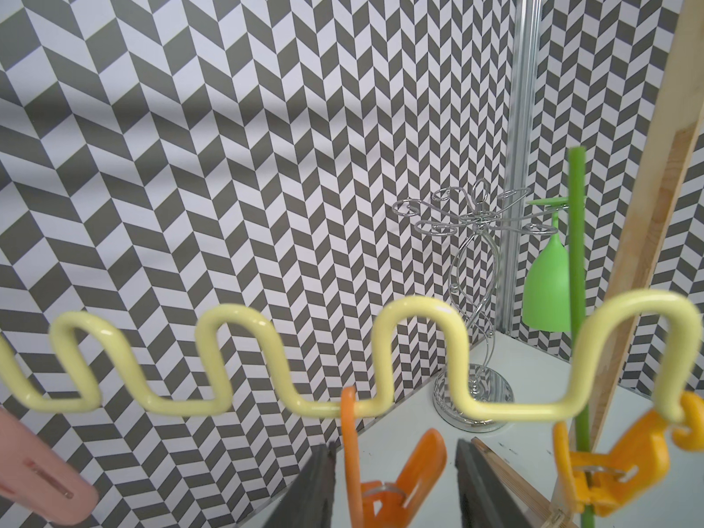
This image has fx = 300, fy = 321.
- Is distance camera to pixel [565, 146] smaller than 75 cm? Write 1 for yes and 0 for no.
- 1
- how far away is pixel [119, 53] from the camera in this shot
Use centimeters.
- 26.0 cm
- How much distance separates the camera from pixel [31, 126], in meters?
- 0.247 m
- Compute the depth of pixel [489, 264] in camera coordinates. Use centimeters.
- 61.6 cm
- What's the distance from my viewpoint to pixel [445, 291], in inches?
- 21.8 in
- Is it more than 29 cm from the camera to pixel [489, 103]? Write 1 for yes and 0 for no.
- 1
